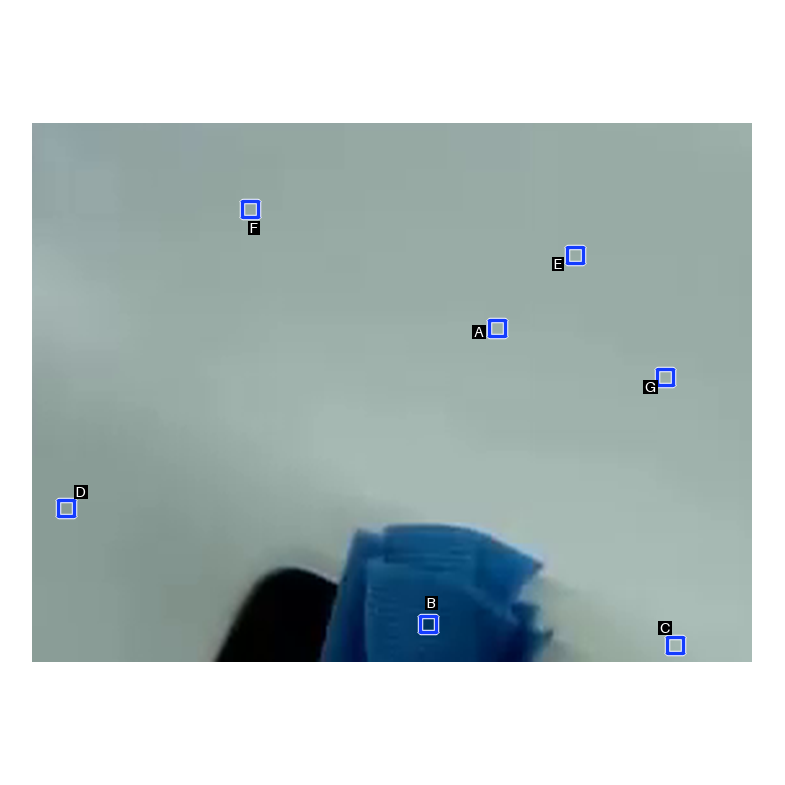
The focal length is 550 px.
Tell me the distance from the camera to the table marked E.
Roughly 16.5 cm.
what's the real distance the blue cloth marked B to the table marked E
approx 12.3 cm
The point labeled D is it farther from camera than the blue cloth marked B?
yep
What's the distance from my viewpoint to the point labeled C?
Estimated at 11.4 cm.
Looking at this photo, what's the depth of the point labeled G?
Approximately 14.2 cm.
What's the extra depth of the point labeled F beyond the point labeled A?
My estimate is 5.5 cm.
